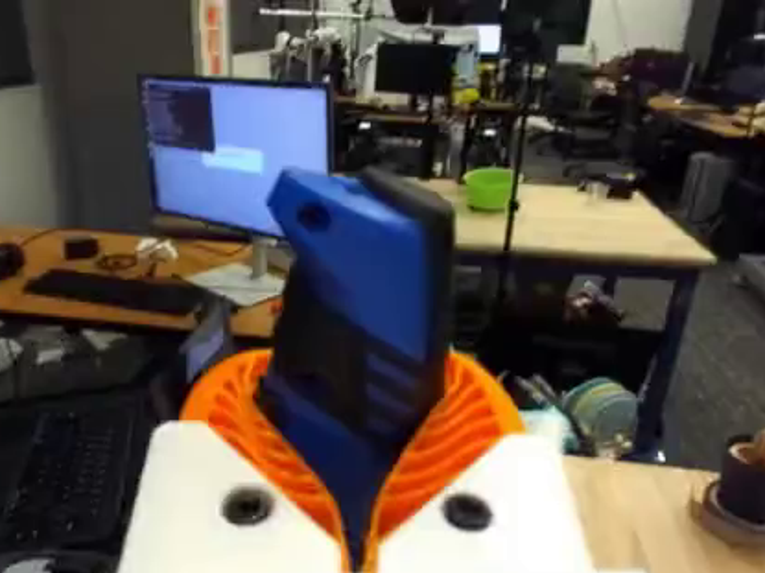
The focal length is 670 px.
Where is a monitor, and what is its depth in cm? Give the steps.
Pixel: (235, 129)
Opposite edges: (230, 227), (238, 82)
Apparent span = √((238 − 230)² + (227 − 82)²) = 145 px
True span ≈ 33.5 cm
Depth = focal length × true span / apparent span = 670 × 33.5 / 145 = 154.8 cm
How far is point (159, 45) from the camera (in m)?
2.78
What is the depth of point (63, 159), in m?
3.13
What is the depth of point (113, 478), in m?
0.85
